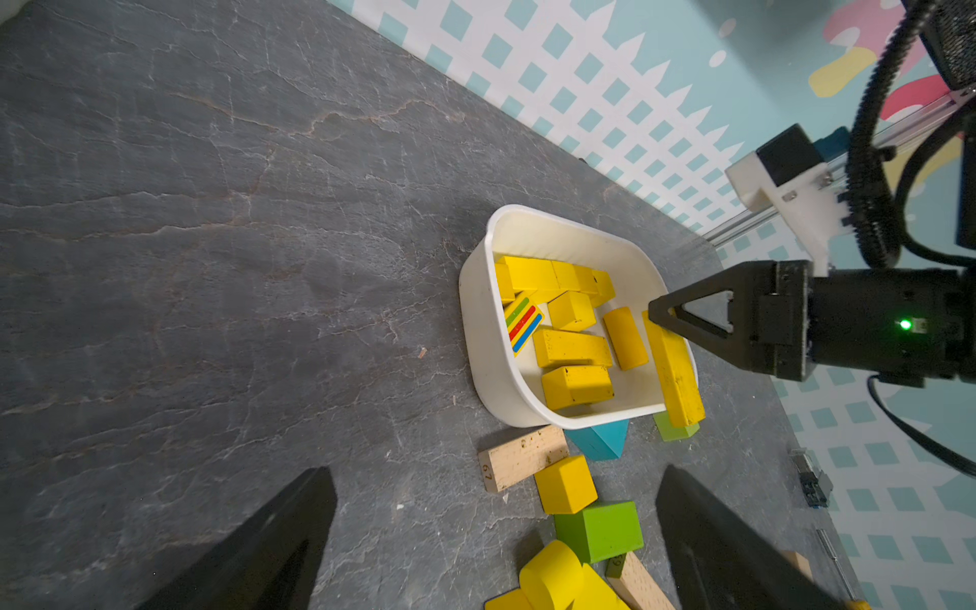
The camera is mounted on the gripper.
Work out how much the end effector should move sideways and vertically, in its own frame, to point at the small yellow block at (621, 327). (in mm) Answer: It's 142 mm right and 109 mm down in the gripper's frame.
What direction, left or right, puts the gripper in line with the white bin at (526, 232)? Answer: Right, that's it.
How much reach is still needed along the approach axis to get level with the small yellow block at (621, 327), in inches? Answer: That'd be 10.1 in.
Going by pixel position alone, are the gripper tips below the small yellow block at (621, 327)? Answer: Yes.
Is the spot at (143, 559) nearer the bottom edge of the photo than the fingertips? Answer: Yes.
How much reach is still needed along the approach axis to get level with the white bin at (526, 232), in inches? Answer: Roughly 9.0 in ahead of the tips.
